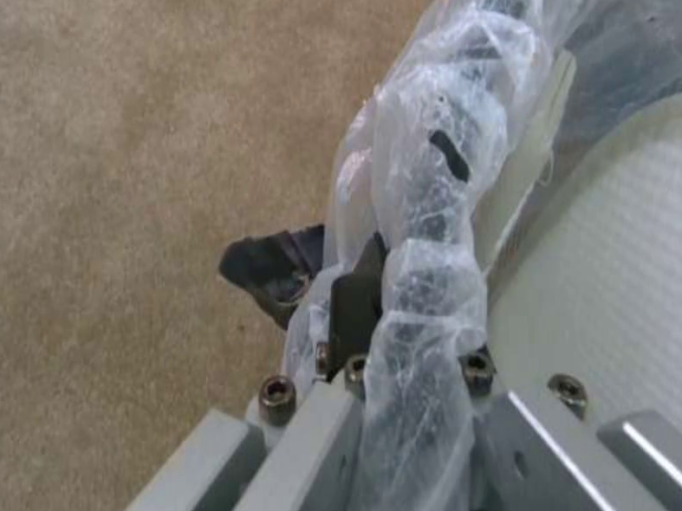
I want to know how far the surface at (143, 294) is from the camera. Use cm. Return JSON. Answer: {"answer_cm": 40.0}
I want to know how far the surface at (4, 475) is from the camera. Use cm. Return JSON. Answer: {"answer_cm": 32.3}
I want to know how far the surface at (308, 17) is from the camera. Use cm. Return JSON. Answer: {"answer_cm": 59.0}
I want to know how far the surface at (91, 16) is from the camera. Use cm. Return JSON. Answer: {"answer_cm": 50.9}
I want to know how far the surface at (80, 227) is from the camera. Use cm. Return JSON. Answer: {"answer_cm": 41.0}
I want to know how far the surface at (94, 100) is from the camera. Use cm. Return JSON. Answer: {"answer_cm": 46.7}
